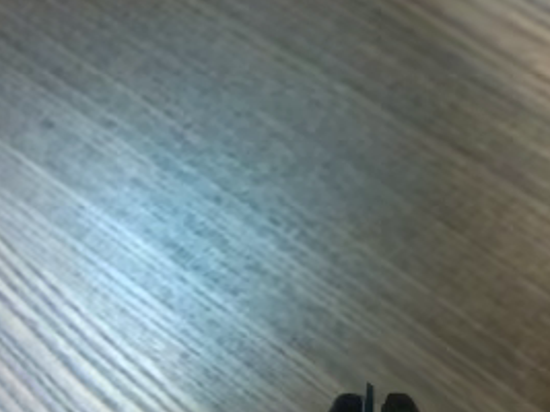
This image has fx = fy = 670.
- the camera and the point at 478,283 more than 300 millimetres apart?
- No
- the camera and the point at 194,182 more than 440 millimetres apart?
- No
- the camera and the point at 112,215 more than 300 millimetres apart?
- No
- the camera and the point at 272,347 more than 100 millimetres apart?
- Yes
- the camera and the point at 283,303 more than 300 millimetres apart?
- No
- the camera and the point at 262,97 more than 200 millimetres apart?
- No
